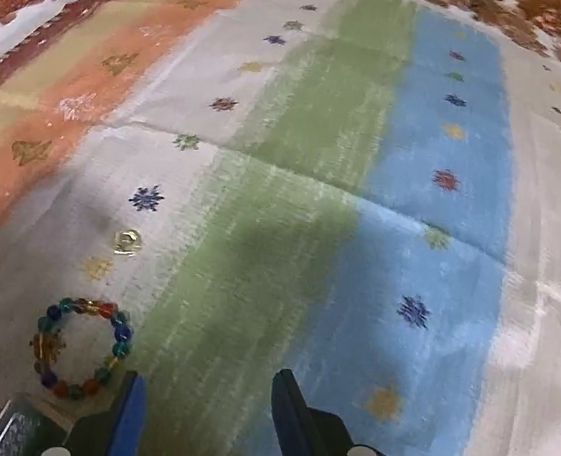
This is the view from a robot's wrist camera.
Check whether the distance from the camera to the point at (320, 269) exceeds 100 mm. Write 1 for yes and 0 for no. 1
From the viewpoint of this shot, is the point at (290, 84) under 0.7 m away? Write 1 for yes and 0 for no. 1
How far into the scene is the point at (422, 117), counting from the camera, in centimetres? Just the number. 33.5
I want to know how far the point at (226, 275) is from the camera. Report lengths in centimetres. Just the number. 23.7
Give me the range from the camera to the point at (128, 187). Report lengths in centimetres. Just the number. 27.0
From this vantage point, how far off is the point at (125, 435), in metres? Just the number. 0.082
